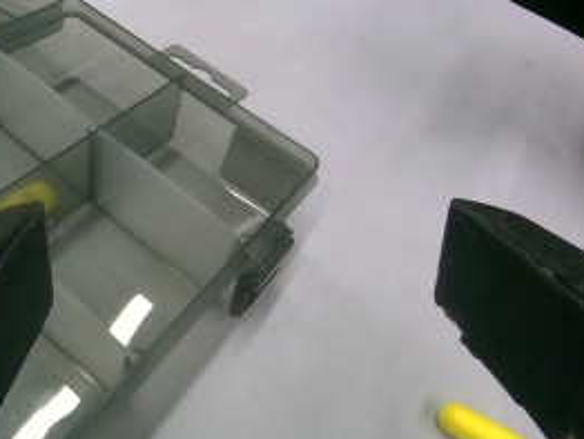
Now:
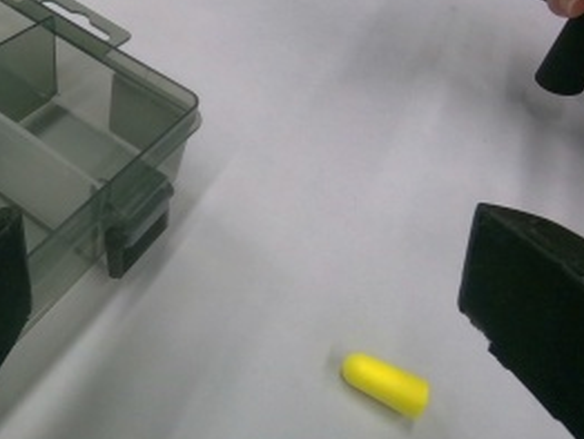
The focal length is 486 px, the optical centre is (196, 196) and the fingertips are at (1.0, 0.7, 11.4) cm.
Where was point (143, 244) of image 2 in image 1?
[263, 287]
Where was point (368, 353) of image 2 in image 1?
[463, 403]
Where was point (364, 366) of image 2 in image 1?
[459, 415]
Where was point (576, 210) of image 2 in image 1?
out of view
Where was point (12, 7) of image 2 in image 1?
[145, 63]
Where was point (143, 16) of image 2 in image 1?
[237, 63]
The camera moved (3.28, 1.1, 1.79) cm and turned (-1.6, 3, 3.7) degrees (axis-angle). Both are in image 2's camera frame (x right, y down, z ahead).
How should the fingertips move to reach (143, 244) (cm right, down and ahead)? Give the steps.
Match in image 1: (263, 287)
Lens distortion: small
With the camera's turn undone = (263, 287) rotated by (1.6, -3, -3.7) degrees = (242, 269)
Parallax in x = 242 - 143 = 99 px
Pixels from centre = 242 - 196 = 46 px
Depth = (focal length * move right - pixels from centre * move ahead) / parallax = (486 * 3.28 - 46 * 1.79) / 99 = (1594.08 - 82.34) / 99 = 1511.74 / 99 = 15.3 cm
Right of the camera = (x - centre x) * depth / focal length = (143 - 196) * 15.3 / 486 = -1.7 cm
Down from the camera = (y - centre y) * depth / focal length = (244 - 196) * 15.3 / 486 = 1.5 cm
Offset = (right, down, depth) - fingertips = (-1.7, 1.5, 15.3) - (1.0, 0.7, 11.4) = (-2.7, 0.8, 3.9) cm
If I closed now, would that point be between the fingertips? no
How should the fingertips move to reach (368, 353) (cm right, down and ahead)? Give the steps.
Match in image 1: (463, 403)
Lens distortion: small
With the camera's turn undone = (463, 403) rotated by (1.6, -3, -3.7) degrees = (440, 366)
Parallax in x = 440 - 368 = 72 px
Pixels from centre = 440 - 196 = 244 px
Depth = (focal length * move right - pixels from centre * move ahead) / parallax = (486 * 3.28 - 244 * 1.79) / 72 = (1594.08 - 436.76) / 72 = 1157.32 / 72 = 16.1 cm
Right of the camera = (x - centre x) * depth / focal length = (368 - 196) * 16.1 / 486 = 5.7 cm
Down from the camera = (y - centre y) * depth / focal length = (353 - 196) * 16.1 / 486 = 5.2 cm
Offset = (right, down, depth) - fingertips = (5.7, 5.2, 16.1) - (1.0, 0.7, 11.4) = (4.7, 4.5, 4.7) cm
If I closed now, would that point be between the fingertips? no
